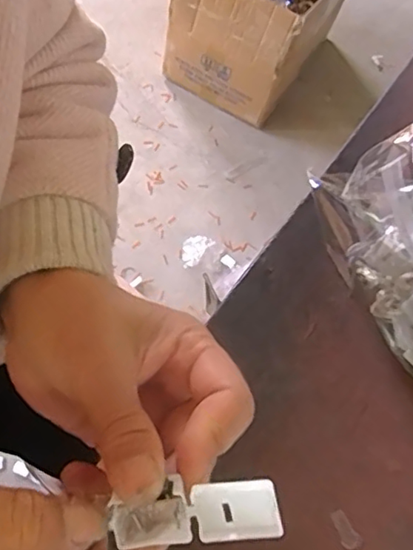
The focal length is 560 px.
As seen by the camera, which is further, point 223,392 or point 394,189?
point 394,189

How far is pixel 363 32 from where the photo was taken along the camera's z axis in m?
1.469

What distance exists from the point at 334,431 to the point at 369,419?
22 mm

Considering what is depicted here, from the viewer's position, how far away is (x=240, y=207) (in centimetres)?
120.6

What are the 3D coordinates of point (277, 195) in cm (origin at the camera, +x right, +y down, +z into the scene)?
(14.7, -17.8, 122.5)

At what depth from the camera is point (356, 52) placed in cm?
144.0

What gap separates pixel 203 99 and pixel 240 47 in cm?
18.6

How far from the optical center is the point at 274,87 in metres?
1.164

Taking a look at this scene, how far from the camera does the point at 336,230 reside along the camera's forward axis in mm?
382

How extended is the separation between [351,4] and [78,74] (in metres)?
1.469

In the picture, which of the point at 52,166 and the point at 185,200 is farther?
the point at 185,200

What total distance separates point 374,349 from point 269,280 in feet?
0.240

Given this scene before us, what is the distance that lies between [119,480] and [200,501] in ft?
0.090

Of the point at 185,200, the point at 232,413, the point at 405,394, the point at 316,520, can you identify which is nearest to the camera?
the point at 232,413

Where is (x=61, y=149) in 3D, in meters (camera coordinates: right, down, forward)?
(-0.082, -0.071, 0.302)

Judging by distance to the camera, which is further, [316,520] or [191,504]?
[316,520]

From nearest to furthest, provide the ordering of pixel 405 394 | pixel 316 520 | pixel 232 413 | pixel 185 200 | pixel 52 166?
1. pixel 232 413
2. pixel 52 166
3. pixel 316 520
4. pixel 405 394
5. pixel 185 200

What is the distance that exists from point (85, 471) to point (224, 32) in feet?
3.447

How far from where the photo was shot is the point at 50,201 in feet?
0.909

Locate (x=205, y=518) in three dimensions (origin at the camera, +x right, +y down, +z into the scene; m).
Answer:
(-0.002, 0.079, 0.198)

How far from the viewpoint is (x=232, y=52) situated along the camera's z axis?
1.129 m

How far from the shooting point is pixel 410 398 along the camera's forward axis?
352 mm

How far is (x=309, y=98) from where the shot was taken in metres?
1.382
